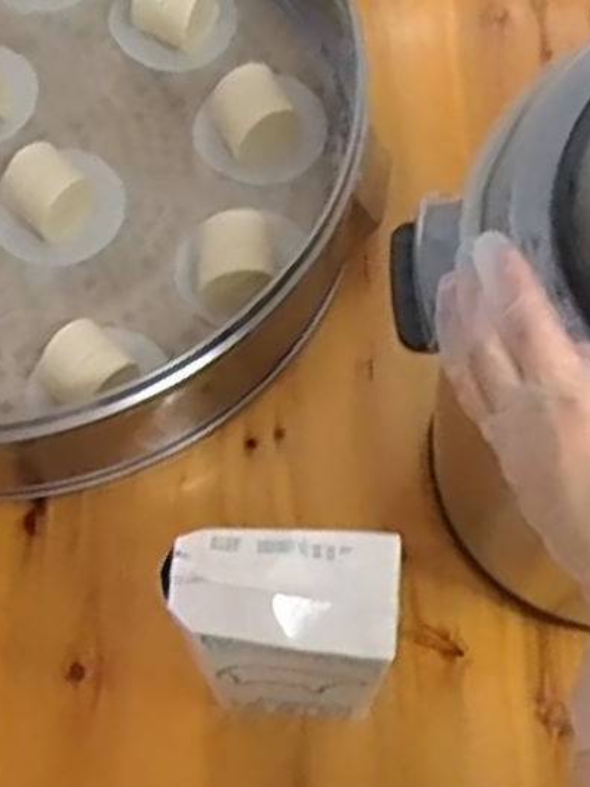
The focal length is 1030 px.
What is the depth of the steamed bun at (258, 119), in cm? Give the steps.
Opposite edges: (229, 72), (280, 161)
Actual span ≈ 7.3 cm
Span in pixels = √((280 − 229)² + (161 − 72)²) = 103 px
Distance from the camera = focal length × actual span ÷ span in pixels = 1030 × 7.3 ÷ 103 = 73.0 cm
